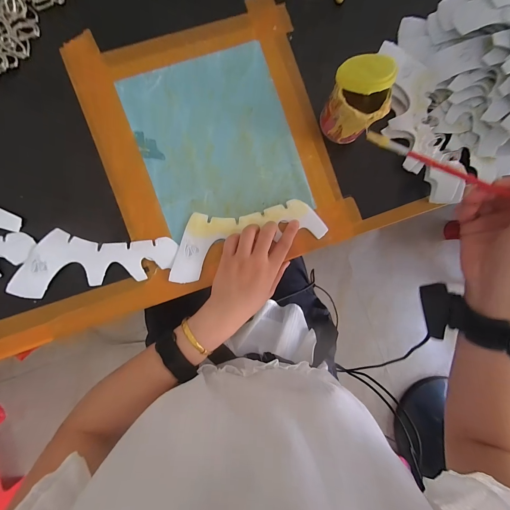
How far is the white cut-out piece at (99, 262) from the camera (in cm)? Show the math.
Opposite edges: (11, 277), (177, 246)
True size ~ 21.7 cm
Apparent size = sqrt((177 - 11)**2 + (277 - 246)**2) = 169 px
Focal length ~ 260 px
Distance from the camera = focal length * true size / apparent size = 260 * 21.7 / 169 = 33.4 cm
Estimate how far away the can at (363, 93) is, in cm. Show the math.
Opposite edges: (377, 53), (343, 144)
True size ~ 12.5 cm
Apparent size = sqrt((377 - 343)**2 + (144 - 53)**2) = 97 px
Distance from the camera = focal length * true size / apparent size = 260 * 12.5 / 97 = 33.5 cm
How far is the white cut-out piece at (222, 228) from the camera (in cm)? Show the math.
Opposite edges: (168, 276), (325, 223)
True size ~ 22.6 cm
Apparent size = sqrt((325 - 168)**2 + (276 - 223)**2) = 166 px
Distance from the camera = focal length * true size / apparent size = 260 * 22.6 / 166 = 35.4 cm
